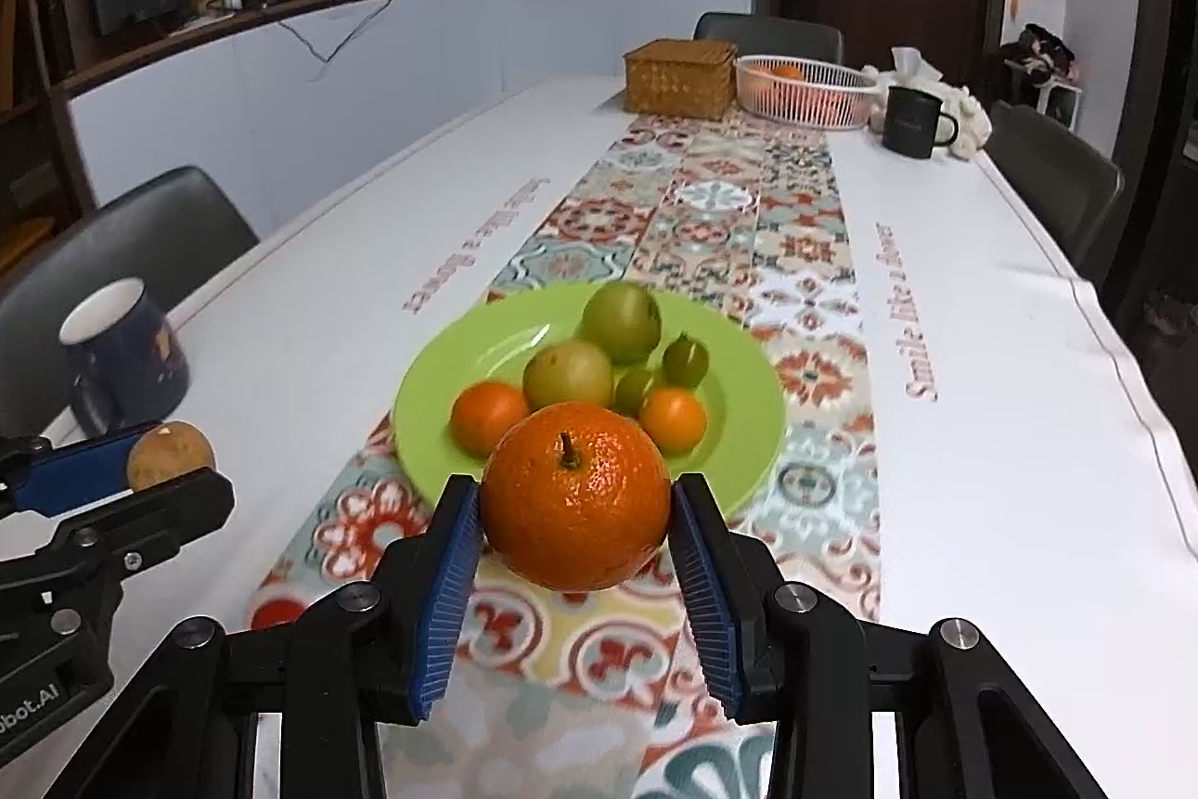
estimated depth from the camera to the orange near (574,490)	99 mm
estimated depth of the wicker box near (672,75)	800 mm
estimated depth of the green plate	365 mm
